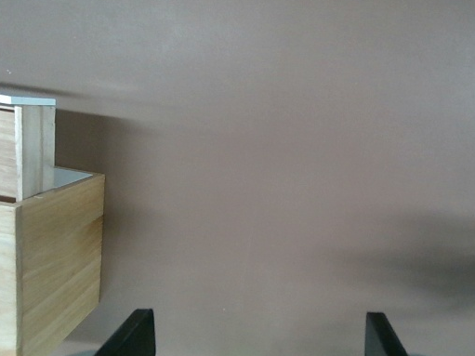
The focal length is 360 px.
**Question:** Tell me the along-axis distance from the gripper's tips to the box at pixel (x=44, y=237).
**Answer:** 31.6cm in the pointing direction.

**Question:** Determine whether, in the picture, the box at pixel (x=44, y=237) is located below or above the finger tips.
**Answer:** In the picture, the box at pixel (x=44, y=237) is above the finger tips.

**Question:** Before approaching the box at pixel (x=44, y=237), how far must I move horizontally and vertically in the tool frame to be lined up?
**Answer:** It's 31.3cm left and 4.3cm down.

